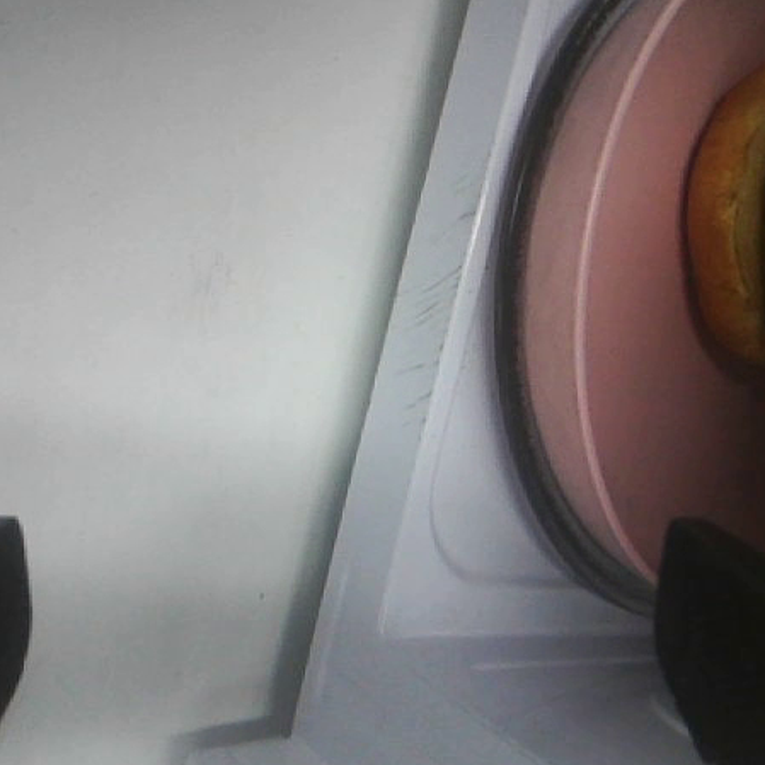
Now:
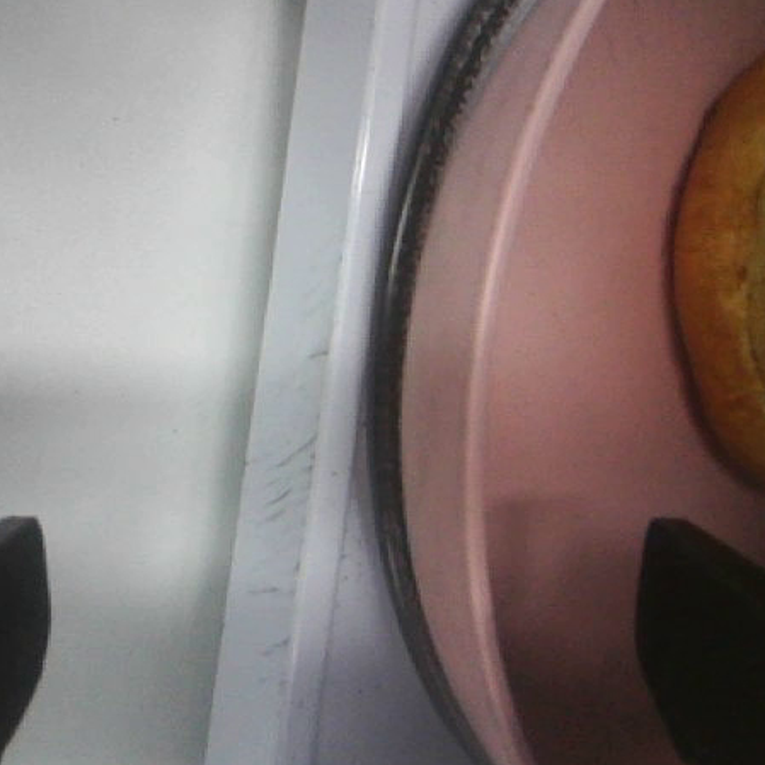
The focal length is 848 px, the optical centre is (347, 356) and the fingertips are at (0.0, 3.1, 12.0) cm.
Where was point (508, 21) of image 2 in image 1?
[606, 22]
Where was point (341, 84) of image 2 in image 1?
[498, 50]
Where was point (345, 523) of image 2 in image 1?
[469, 328]
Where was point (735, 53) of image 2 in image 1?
[739, 67]
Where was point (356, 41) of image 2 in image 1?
[511, 27]
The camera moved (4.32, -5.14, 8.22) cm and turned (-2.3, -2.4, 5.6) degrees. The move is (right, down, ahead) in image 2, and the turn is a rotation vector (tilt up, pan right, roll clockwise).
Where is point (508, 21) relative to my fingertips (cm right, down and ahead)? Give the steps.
Match in image 1: (606, 22)
Lens distortion: small
Corrected for the turn = (606, 22) rotated by (2.3, 2.4, -5.6) degrees = (613, -49)
Disparity in x = 613 - 508 = 105 px
Pixels from centre = 613 - 347 = 266 px
Depth = (focal length × move right - pixels from centre × move ahead) / disparity = (848 × 4.32 - 266 × 8.22) / 105 = (3663.36 - 2186.52) / 105 = 1476.84 / 105 = 14.1 cm
Right of the camera = (x - centre x) × depth / focal length = (508 - 347) × 14.1 / 848 = 2.7 cm
Down from the camera = (y - centre y) × depth / focal length = (21 - 356) × 14.1 / 848 = -5.6 cm
Offset = (right, down, depth) - fingertips = (2.7, -5.6, 14.1) - (0.0, 3.1, 12.0) = (2.7, -8.7, 2.1) cm
Between the fingers? no
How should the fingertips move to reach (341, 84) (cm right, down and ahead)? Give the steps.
Match in image 1: (498, 50)
Lens distortion: small
Corrected for the turn = (498, 50) rotated by (2.3, 2.4, -5.6) degrees = (504, -7)
Disparity in x = 504 - 341 = 163 px
Pixels from centre = 504 - 347 = 157 px
Depth = (focal length × move right - pixels from centre × move ahead) / disparity = (848 × 4.32 - 157 × 8.22) / 163 = (3663.36 - 1290.54) / 163 = 2372.82 / 163 = 14.6 cm
Right of the camera = (x - centre x) × depth / focal length = (341 - 347) × 14.6 / 848 = -0.1 cm
Down from the camera = (y - centre y) × depth / focal length = (84 - 356) × 14.6 / 848 = -4.7 cm
Offset = (right, down, depth) - fingertips = (-0.1, -4.7, 14.6) - (0.0, 3.1, 12.0) = (-0.1, -7.8, 2.6) cm
Between the fingers? no
